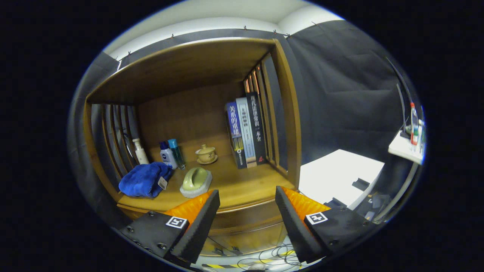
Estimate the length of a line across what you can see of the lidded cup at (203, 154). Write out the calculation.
True size ≈ 8.3 cm
Edges: (197, 157), (216, 151)
Size in the image = √((216 - 197)² + (157 - 151)²) = 20 px
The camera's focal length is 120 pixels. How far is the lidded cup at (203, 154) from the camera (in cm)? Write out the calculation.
Distance from the camera = focal length × true size / size in the image = 120 × 8.3 / 20 = 49.8 cm
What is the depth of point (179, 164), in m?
0.471
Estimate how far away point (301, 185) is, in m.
0.451
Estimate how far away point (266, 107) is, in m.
0.356
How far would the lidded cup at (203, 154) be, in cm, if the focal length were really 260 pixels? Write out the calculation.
Distance from the camera = focal length × true size / size in the image = 260 × 8.3 / 20 = 107.9 cm
